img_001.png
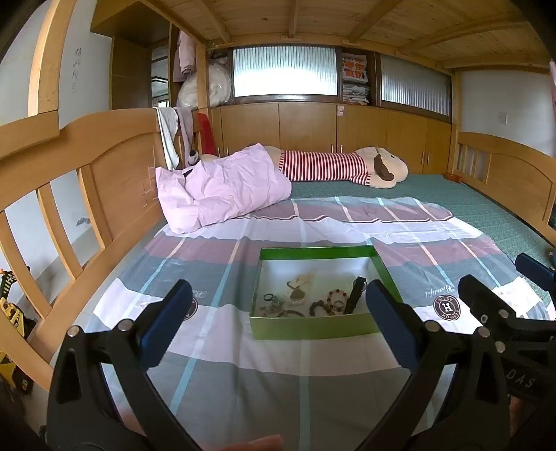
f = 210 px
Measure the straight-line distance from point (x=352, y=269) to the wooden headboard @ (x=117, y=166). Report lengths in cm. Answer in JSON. {"result_cm": 72.7}
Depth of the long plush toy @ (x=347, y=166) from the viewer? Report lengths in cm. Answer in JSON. {"result_cm": 116.9}
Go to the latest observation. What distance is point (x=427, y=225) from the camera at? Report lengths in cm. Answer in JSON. {"result_cm": 68.8}
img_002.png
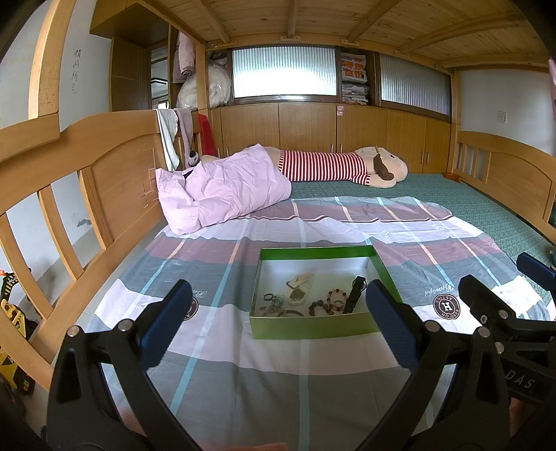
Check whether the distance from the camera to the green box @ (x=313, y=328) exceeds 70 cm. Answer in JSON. {"result": false}
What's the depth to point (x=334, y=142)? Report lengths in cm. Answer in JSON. {"result_cm": 134.7}
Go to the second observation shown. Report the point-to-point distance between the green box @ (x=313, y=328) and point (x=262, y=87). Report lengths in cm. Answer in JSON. {"result_cm": 143.3}
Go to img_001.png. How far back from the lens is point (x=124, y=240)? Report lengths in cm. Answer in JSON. {"result_cm": 53.1}
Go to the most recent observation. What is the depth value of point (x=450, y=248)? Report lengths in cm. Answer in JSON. {"result_cm": 53.7}
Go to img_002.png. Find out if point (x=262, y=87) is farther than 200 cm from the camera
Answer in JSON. {"result": false}
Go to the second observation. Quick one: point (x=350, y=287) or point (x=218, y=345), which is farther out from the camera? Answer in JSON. {"result": "point (x=350, y=287)"}
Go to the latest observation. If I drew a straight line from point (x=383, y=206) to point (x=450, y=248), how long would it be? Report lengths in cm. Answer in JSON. {"result_cm": 36.6}
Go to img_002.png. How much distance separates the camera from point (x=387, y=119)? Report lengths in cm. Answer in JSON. {"result_cm": 125.1}
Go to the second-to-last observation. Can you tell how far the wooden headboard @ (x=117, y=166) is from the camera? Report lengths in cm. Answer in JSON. {"result_cm": 49.5}
